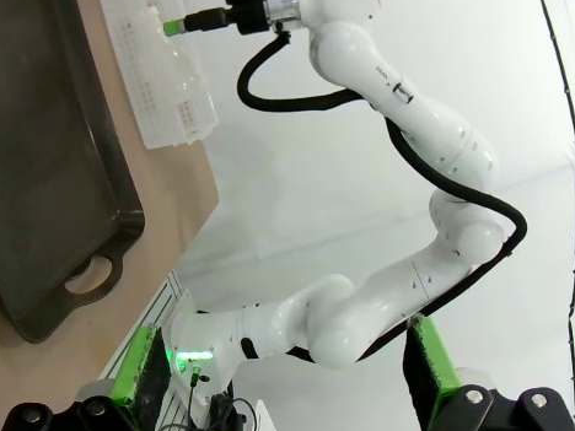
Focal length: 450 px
<question>Compute the norm of the vector from the point at column 202, row 355 to the point at column 356, row 151. Give it in meters.</question>
<answer>1.07 metres</answer>
<question>I'd like to know which is nearer the camera: the point at column 46, row 215 or the point at column 509, row 168.</question>
<answer>The point at column 46, row 215</answer>
<question>How far does the point at column 356, row 151 lie from the point of view of this shot, in meters?</question>
<answer>1.71 metres</answer>
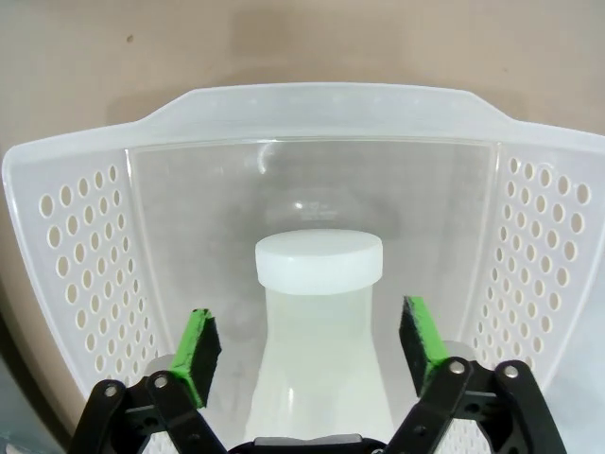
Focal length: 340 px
<question>Compute the norm of the vector from the point at column 373, row 127 to the point at column 175, row 175. Give it in meters.</question>
<answer>0.11 metres</answer>
<question>I'd like to know which is nearer the camera: the point at column 373, row 127 or the point at column 65, row 56.</question>
<answer>The point at column 373, row 127</answer>
<question>How far does the point at column 175, row 175 lie from the point of view of this shot, in meters?</question>
<answer>0.16 metres</answer>
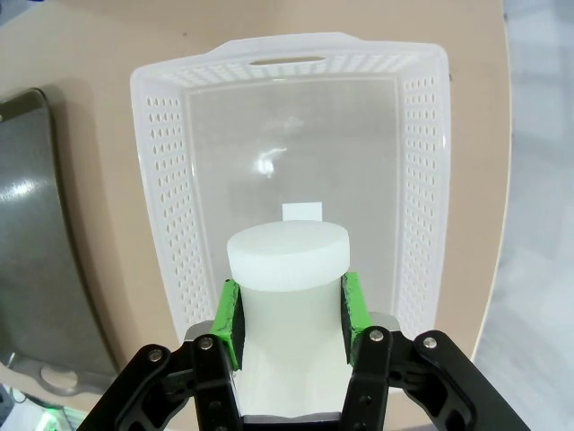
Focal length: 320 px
<question>Compute the norm of the vector from the point at column 343, row 241 to the point at column 169, row 338. Give it in meters.</question>
<answer>0.29 metres</answer>
<question>I'd like to know which is nearer the camera: the point at column 92, row 221 or the point at column 538, row 134.</question>
<answer>The point at column 92, row 221</answer>
<question>How far does the point at column 381, row 385 lie from the point of view of this shot, in meters?</question>
<answer>0.08 metres</answer>
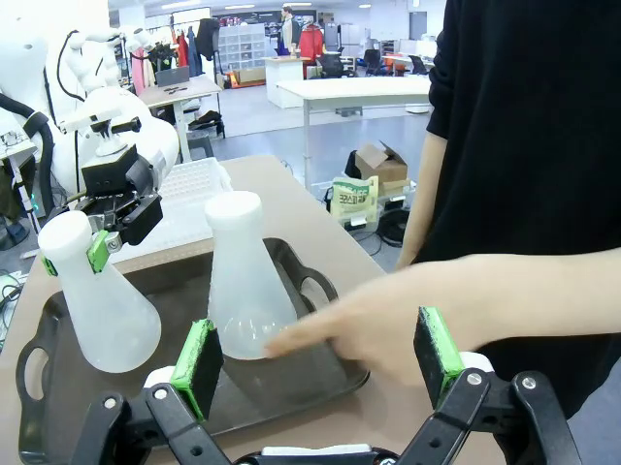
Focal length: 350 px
<question>Compute the norm of the vector from the point at column 10, row 229 to the point at column 595, row 179. Give it in meters.</question>
<answer>3.57 metres</answer>
<question>I'd like to know which is nearer the camera: the point at column 10, row 229 or the point at column 595, row 179.</question>
<answer>The point at column 595, row 179</answer>
<question>How far does the point at column 162, row 72 lie from the point of view of this shot, in meters?</question>
<answer>2.60 metres</answer>
